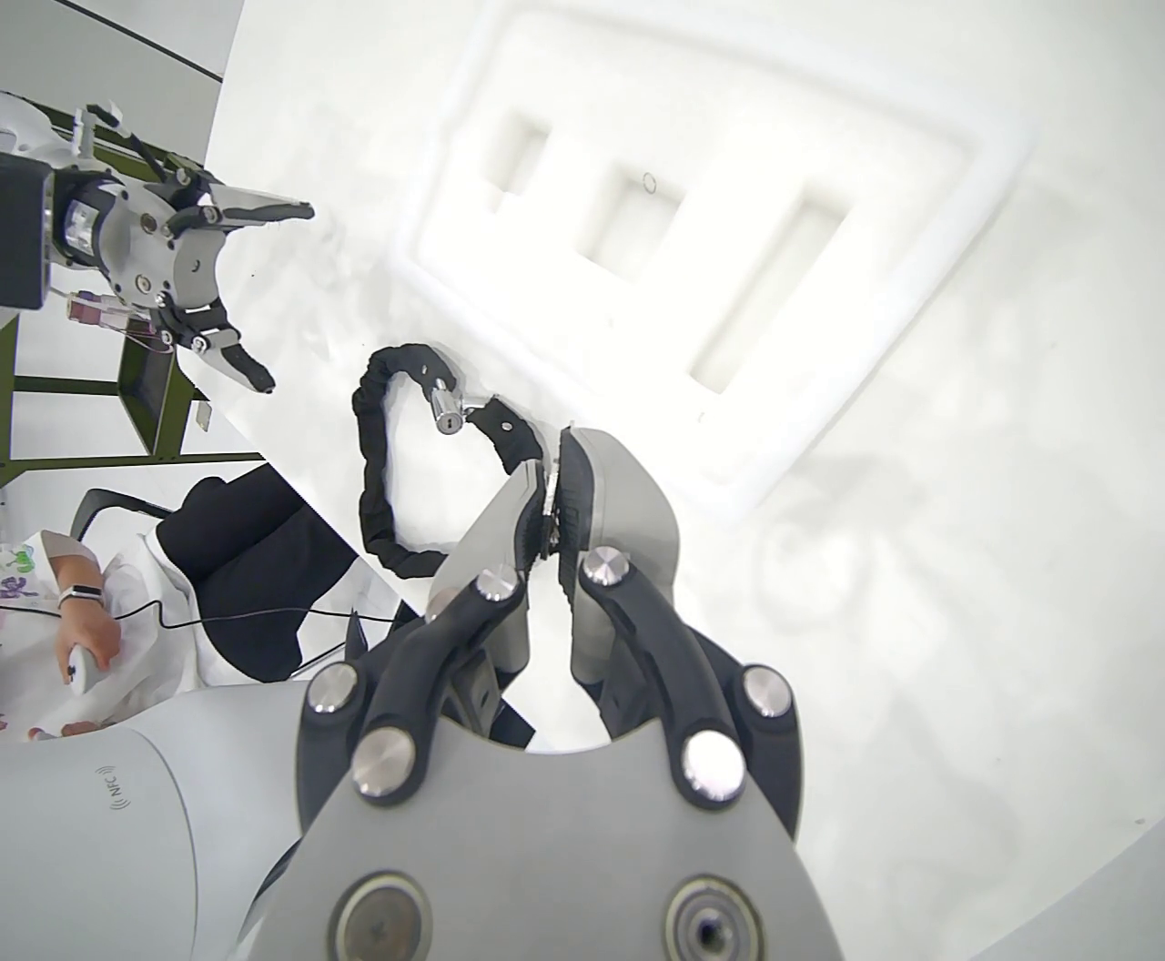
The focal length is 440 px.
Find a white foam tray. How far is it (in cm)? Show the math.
Position in the image: (693, 218)
Opposite edges: (543, 384), (793, 36)
Span in pixels = sqrt((793 - 543)^2 + (384 - 36)^2) = 428 px
Actual span ≈ 21.1 cm
Distance from the camera = focal length * actual span / span in pixels = 440 * 21.1 / 428 = 21.7 cm
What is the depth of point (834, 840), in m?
0.238
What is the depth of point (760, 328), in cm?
21.1
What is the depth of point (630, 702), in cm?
7.9
